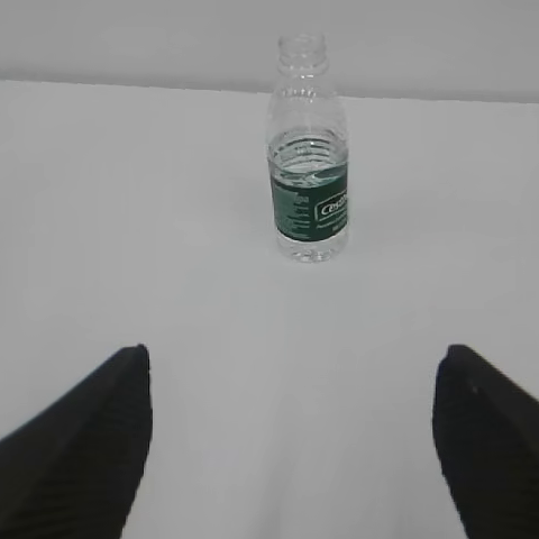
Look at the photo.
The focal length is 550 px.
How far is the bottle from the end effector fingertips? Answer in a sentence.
From the end effector fingertips to the bottle it is 26.7cm.
